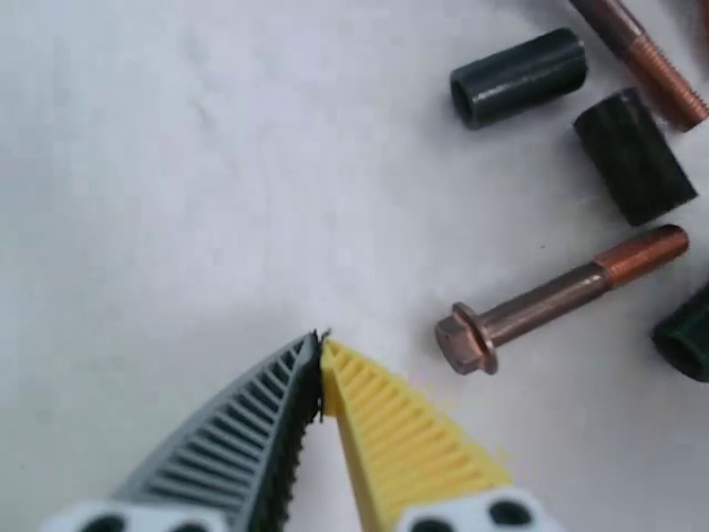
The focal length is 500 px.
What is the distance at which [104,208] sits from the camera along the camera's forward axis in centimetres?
15.3

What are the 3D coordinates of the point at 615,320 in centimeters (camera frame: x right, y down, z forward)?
(7.4, 1.5, 14.3)

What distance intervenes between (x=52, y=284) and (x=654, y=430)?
17.6cm

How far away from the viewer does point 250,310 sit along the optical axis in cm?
14.7

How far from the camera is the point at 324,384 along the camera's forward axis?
121mm

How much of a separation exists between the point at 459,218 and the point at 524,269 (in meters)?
0.02

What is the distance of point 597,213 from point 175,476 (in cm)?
13.1

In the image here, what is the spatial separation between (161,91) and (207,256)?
0.186 feet

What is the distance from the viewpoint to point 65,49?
0.16m

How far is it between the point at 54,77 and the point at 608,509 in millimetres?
210

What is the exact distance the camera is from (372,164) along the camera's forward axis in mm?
154

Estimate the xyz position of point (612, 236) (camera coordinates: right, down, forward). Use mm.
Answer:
(75, -9, 148)

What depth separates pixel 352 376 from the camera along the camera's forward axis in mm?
115

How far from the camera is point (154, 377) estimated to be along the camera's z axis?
0.14 metres

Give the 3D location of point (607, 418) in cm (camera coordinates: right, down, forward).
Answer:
(6.9, 4.1, 13.8)

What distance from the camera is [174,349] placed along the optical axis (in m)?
0.14

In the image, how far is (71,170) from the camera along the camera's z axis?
156 mm
